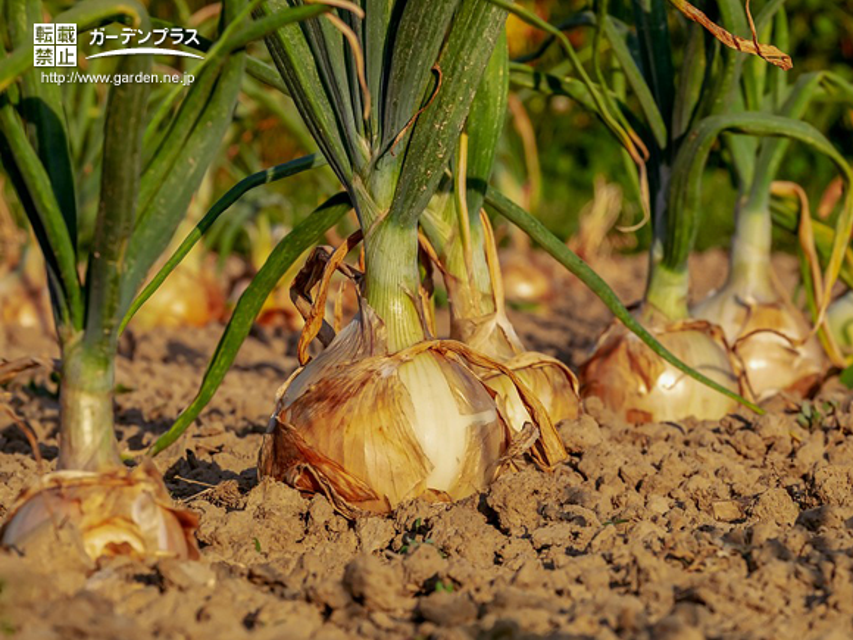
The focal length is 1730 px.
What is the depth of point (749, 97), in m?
0.862
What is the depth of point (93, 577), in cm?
56.0
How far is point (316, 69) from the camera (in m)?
0.661
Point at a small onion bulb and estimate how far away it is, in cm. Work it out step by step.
Position in the image: (658, 378)
Endpoints: (581, 370), (737, 378)
Size in the image = √((737 - 581)² + (378 - 370)²) = 156 px
Actual size ≈ 7.4 cm
Distance = focal length · actual size / size in the image = 1730 · 7.4 / 156 = 82.1 cm
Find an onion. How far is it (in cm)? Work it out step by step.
Position in the image: (396, 422)
Endpoints: (269, 422), (549, 422)
Size in the image = 549 - 269 = 280 px
Actual size ≈ 10.6 cm
Distance = focal length · actual size / size in the image = 1730 · 10.6 / 280 = 65.5 cm
